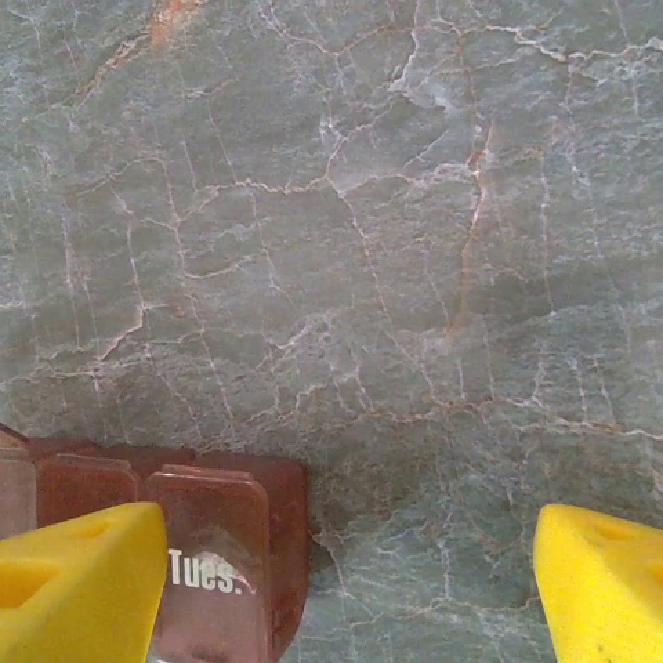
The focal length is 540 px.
To bring the tool in line with the containers at 220,525, nudge it left.
